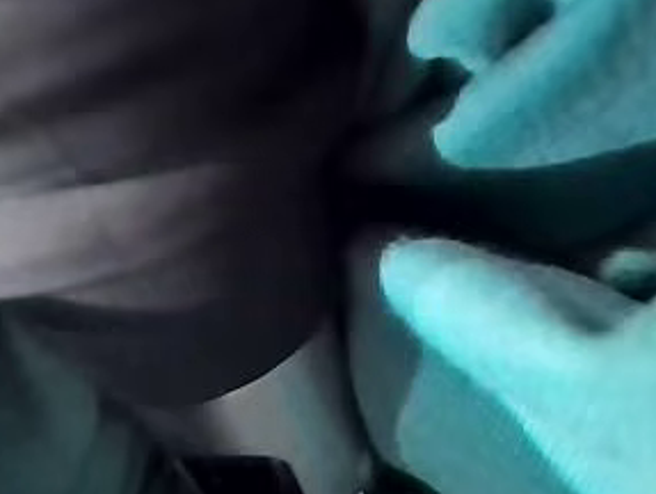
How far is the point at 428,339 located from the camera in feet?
0.218

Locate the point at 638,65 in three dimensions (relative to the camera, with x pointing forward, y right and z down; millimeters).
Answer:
(57, 26, -15)

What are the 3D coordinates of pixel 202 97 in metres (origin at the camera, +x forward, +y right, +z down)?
(0.064, -0.012, -0.014)

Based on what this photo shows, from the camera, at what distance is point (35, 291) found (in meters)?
0.069

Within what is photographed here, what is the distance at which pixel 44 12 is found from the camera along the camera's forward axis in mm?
54

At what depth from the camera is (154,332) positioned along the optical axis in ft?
0.239

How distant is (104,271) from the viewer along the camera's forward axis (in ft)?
0.223

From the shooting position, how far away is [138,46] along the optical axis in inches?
2.28

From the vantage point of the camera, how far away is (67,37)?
0.055m

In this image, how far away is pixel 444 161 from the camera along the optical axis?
0.064 m

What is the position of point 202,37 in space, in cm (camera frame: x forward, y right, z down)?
(6.0, -1.1, -1.8)

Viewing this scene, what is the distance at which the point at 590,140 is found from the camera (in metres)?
0.059
